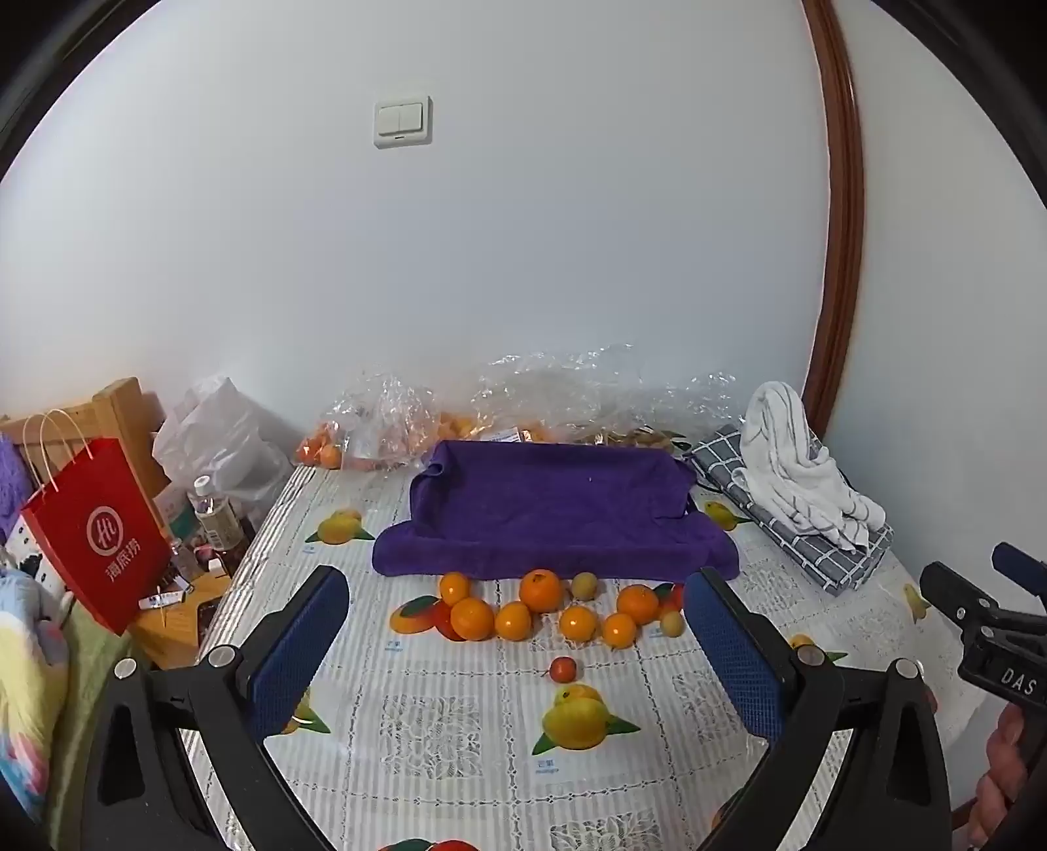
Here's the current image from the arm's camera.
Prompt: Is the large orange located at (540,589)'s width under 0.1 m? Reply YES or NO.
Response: YES

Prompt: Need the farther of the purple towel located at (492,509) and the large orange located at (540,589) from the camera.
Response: The purple towel

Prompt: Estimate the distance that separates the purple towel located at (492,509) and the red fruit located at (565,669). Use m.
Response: Approx. 0.234 m

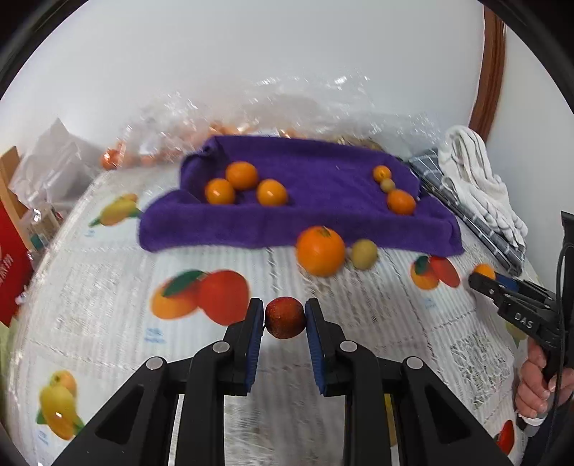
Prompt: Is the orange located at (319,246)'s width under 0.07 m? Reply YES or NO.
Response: YES

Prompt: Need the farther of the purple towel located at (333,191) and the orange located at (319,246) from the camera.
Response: The purple towel

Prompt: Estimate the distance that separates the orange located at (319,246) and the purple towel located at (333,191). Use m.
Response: Approx. 0.142 m

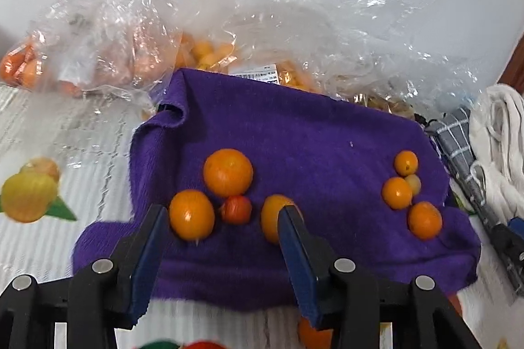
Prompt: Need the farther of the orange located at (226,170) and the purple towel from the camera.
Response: The purple towel

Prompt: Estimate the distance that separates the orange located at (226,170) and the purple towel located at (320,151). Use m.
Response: Approx. 0.129 m

